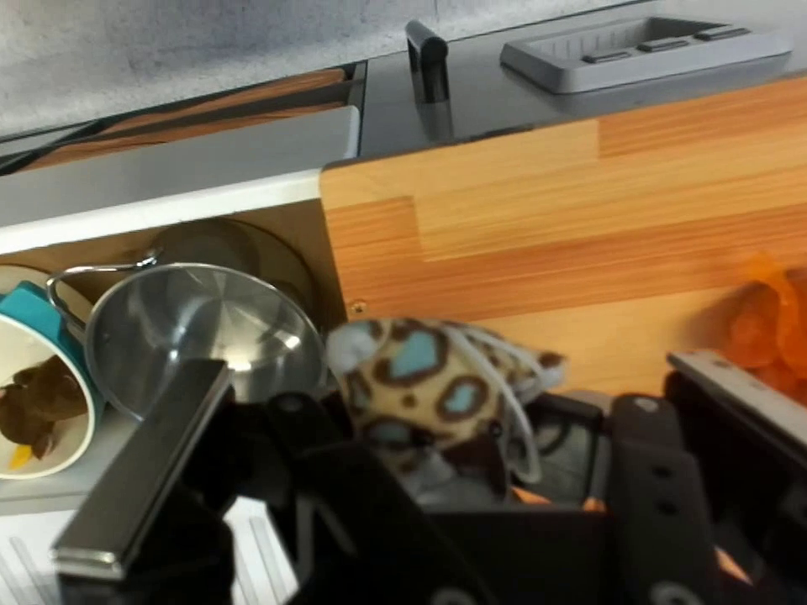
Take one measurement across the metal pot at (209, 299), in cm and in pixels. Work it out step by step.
True size: about 12.9 cm
Edge pixels: (84, 334), (314, 297)
Size in pixels = sqrt((314 - 84)^2 + (334 - 297)^2) = 233 px
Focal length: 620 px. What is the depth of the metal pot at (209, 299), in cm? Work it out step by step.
Distance from the camera = focal length * true size / size in pixels = 620 * 12.9 / 233 = 34.3 cm
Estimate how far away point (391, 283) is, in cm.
28.3
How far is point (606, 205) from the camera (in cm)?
25.5
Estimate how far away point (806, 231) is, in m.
0.250
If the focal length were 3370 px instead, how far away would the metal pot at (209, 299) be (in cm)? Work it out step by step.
Distance from the camera = focal length * true size / size in pixels = 3370 * 12.9 / 233 = 186.6 cm
